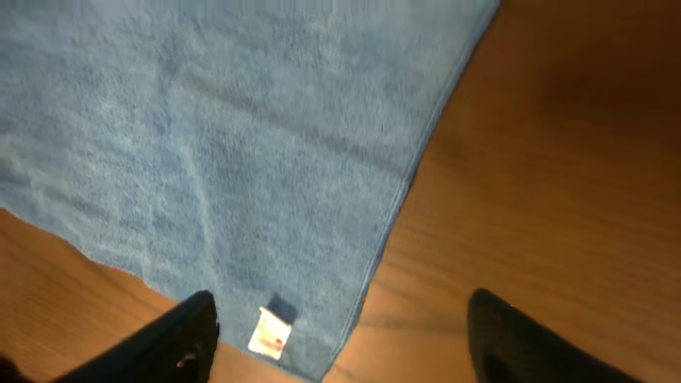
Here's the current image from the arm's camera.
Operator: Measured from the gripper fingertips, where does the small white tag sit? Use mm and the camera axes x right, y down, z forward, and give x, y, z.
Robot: [-45, 63, 130]
